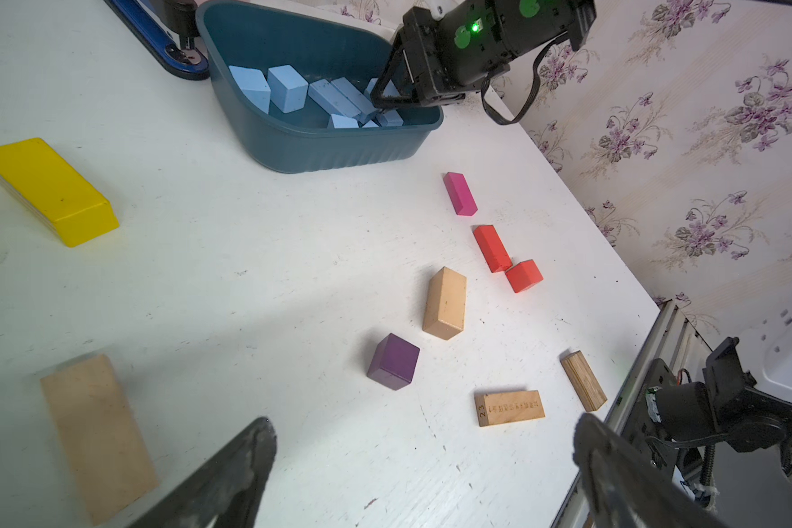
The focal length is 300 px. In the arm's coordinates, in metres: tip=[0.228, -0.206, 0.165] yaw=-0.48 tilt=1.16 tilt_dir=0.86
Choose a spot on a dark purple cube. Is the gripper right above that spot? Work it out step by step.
Dark purple cube: at (392, 362)
Where the gripper would land: (320, 466)
Offset right in the picture ≈ 0.037 m
Offset up in the picture ≈ 0.064 m
Picture right, in the arm's axes = (cos(yaw), sin(yaw)) = (cos(-0.48), sin(-0.48)) = (0.887, -0.462)
Picture up, in the arm's axes = (-sin(yaw), cos(yaw)) = (0.462, 0.887)
Move = offset right · picture right + offset up · picture up = 0.037 · (0.887, -0.462) + 0.064 · (0.462, 0.887) = (0.062, 0.040) m
Goal = tip + move = (0.228, -0.206) + (0.062, 0.040) = (0.290, -0.166) m
Distance to move = √(0.062² + 0.040²) = 0.074 m
Lined up (within 0.02 m)? 0.074 ≥ 0.02, so no
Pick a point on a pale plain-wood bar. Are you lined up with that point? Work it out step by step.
Pale plain-wood bar: at (446, 301)
Where the gripper would land: (320, 466)
Offset right in the picture ≈ 0.087 m
Offset up in the picture ≈ 0.128 m
Picture right, in the arm's axes = (cos(yaw), sin(yaw)) = (cos(-0.48), sin(-0.48)) = (0.887, -0.462)
Picture up, in the arm's axes = (-sin(yaw), cos(yaw)) = (0.462, 0.887)
Move = offset right · picture right + offset up · picture up = 0.087 · (0.887, -0.462) + 0.128 · (0.462, 0.887) = (0.136, 0.073) m
Goal = tip + move = (0.228, -0.206) + (0.136, 0.073) = (0.364, -0.133) m
Distance to move = √(0.136² + 0.073²) = 0.154 m
Lined up (within 0.02 m)? 0.154 ≥ 0.02, so no
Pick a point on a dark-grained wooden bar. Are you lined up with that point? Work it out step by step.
Dark-grained wooden bar: at (583, 380)
Where the gripper would land: (320, 466)
Offset right in the picture ≈ 0.286 m
Offset up in the picture ≈ 0.089 m
Picture right, in the arm's axes = (cos(yaw), sin(yaw)) = (cos(-0.48), sin(-0.48)) = (0.887, -0.462)
Picture up, in the arm's axes = (-sin(yaw), cos(yaw)) = (0.462, 0.887)
Move = offset right · picture right + offset up · picture up = 0.286 · (0.887, -0.462) + 0.089 · (0.462, 0.887) = (0.295, -0.053) m
Goal = tip + move = (0.228, -0.206) + (0.295, -0.053) = (0.523, -0.259) m
Distance to move = √(0.295² + (-0.053)²) = 0.300 m
Lined up (within 0.02 m)? 0.300 ≥ 0.02, so no
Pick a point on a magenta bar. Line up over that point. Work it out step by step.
Magenta bar: at (460, 193)
Where the gripper would land: (320, 466)
Offset right in the picture ≈ 0.123 m
Offset up in the picture ≈ 0.299 m
Picture right, in the arm's axes = (cos(yaw), sin(yaw)) = (cos(-0.48), sin(-0.48)) = (0.887, -0.462)
Picture up, in the arm's axes = (-sin(yaw), cos(yaw)) = (0.462, 0.887)
Move = offset right · picture right + offset up · picture up = 0.123 · (0.887, -0.462) + 0.299 · (0.462, 0.887) = (0.247, 0.208) m
Goal = tip + move = (0.228, -0.206) + (0.247, 0.208) = (0.475, 0.002) m
Distance to move = √(0.247² + 0.208²) = 0.323 m
Already lined up (within 0.02 m)? 0.323 ≥ 0.02, so no
